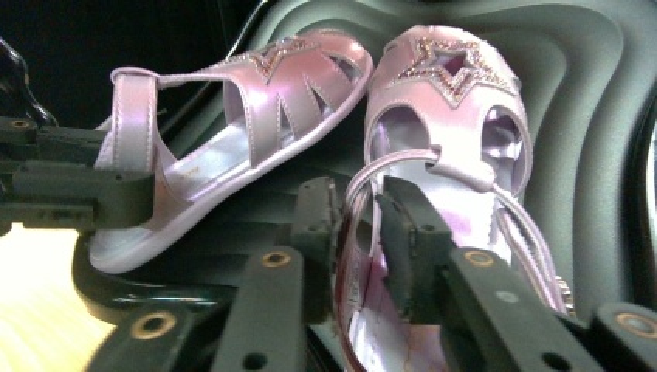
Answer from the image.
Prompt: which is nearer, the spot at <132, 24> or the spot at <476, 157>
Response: spot at <476, 157>

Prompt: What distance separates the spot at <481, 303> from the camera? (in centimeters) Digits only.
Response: 5.6

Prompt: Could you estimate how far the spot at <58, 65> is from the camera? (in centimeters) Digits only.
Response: 87.8

